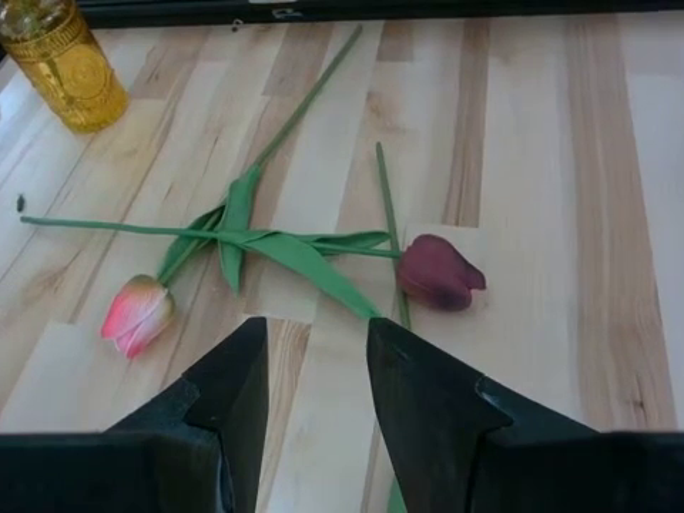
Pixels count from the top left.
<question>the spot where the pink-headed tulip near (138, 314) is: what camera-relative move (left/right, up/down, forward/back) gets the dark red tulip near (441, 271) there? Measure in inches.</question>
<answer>left: 6.5; down: 1.0; forward: 0.8</answer>
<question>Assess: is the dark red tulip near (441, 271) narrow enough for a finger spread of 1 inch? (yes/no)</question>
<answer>No</answer>
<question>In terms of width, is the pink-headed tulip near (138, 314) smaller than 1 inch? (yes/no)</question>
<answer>No</answer>
